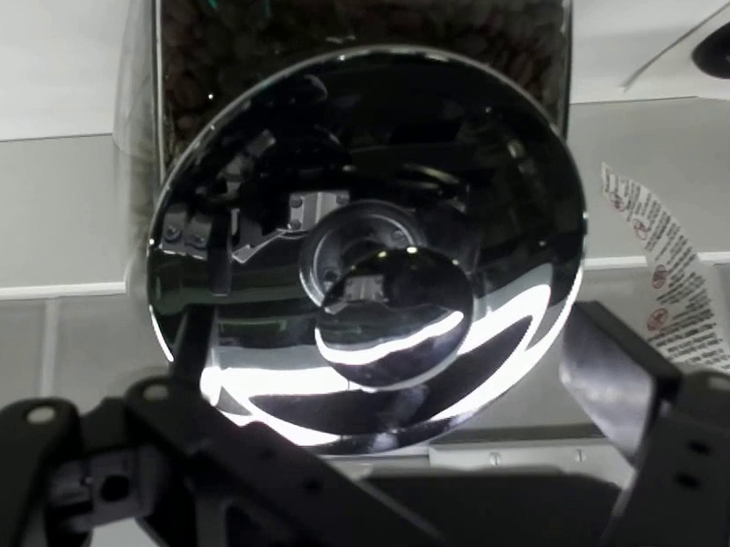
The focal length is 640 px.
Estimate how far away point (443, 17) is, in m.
0.20
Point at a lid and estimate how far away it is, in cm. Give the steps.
Location: (367, 227)
Opposite edges: (235, 101), (501, 391)
Apparent size = √((501 − 235)² + (391 − 101)²) = 394 px
Real size ≈ 11.4 cm
Depth = focal length × real size ÷ apparent size = 640 × 11.4 ÷ 394 = 18.5 cm
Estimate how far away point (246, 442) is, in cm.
9.3
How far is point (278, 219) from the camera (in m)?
0.18
